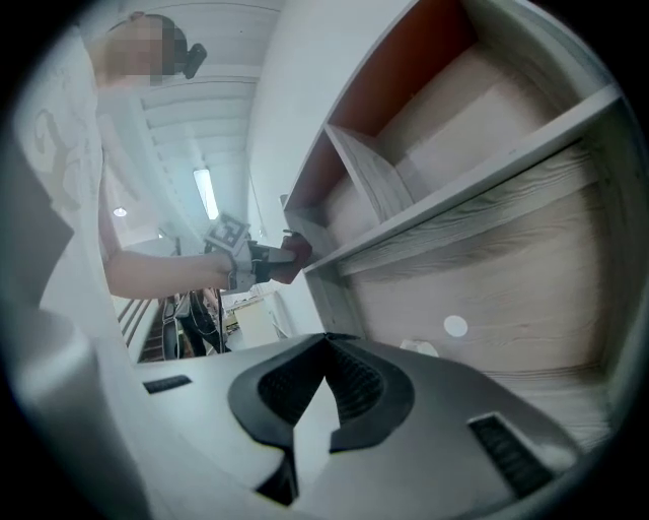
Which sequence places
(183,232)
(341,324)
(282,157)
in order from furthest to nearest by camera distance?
1. (183,232)
2. (282,157)
3. (341,324)

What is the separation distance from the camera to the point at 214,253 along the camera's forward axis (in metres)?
0.256

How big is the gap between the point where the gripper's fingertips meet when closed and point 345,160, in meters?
0.230

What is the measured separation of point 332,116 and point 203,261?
1.141 ft

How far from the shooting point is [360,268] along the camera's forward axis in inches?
16.90

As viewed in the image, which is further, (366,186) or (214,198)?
(214,198)

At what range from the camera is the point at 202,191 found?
1600mm

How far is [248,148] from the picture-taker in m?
1.457

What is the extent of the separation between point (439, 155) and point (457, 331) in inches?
13.15

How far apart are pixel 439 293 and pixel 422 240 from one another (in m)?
0.112

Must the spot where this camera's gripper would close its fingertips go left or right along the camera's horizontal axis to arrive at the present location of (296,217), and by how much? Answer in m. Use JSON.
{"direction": "left", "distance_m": 0.087}

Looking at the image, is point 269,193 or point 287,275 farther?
point 269,193

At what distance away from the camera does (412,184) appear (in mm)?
256

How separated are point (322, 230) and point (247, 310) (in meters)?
1.088

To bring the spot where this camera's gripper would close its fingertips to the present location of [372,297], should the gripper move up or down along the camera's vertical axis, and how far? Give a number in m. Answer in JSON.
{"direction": "down", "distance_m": 0.065}

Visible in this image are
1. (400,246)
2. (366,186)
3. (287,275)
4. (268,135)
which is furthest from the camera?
(268,135)

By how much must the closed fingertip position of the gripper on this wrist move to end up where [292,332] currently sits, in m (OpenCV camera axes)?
(-0.364, 0.832, 1.533)

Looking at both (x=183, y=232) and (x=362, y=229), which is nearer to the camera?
(x=362, y=229)

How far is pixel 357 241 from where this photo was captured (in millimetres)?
236

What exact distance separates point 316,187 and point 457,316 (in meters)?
0.467

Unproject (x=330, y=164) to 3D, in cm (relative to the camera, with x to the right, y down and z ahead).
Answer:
(1.3, -22.3, 33.5)

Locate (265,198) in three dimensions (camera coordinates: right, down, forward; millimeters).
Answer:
(-506, -492, 1206)

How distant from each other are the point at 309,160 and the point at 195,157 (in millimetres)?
2217

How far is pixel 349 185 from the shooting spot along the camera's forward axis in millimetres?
390

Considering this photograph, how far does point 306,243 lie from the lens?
0.393 m

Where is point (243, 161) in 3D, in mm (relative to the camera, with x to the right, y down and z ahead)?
(-1150, -1343, 1824)

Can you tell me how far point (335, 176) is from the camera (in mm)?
392
